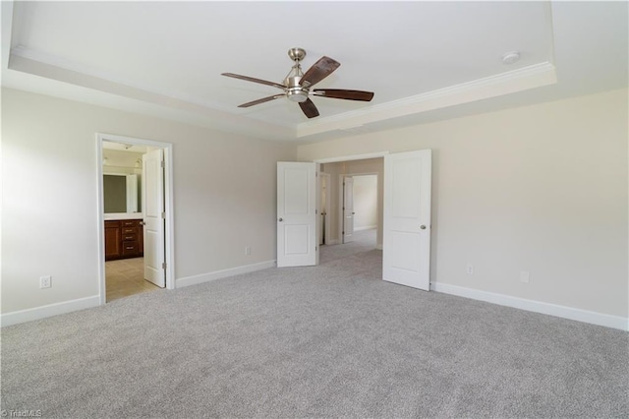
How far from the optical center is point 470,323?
3068 mm

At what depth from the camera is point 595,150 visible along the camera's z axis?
9.96 feet

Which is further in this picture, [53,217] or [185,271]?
[185,271]

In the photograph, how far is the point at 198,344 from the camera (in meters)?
2.60

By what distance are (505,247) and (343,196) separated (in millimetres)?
5359

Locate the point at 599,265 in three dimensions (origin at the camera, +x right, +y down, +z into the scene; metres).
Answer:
(3.03, 0.59, 3.05)

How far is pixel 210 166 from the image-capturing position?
461 centimetres

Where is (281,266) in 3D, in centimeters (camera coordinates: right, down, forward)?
(-63, 109, 552)

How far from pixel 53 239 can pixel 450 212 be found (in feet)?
16.2

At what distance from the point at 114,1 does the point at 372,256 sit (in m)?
5.96

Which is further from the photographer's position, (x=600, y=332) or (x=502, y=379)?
(x=600, y=332)

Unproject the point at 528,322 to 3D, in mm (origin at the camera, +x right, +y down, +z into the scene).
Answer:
(2306, 1214, 3094)

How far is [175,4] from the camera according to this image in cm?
198

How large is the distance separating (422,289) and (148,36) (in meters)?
4.32

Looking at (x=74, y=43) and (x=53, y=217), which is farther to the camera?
(x=53, y=217)

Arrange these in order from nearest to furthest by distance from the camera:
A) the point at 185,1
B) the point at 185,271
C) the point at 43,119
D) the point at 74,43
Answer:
the point at 185,1
the point at 74,43
the point at 43,119
the point at 185,271

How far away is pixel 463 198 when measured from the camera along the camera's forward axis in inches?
155

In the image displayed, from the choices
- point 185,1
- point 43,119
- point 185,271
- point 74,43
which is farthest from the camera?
point 185,271

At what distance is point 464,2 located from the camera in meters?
1.95

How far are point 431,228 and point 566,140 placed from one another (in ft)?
5.99

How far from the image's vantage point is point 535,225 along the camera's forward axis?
340 centimetres

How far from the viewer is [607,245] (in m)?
3.00

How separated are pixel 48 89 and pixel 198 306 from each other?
2.82 m
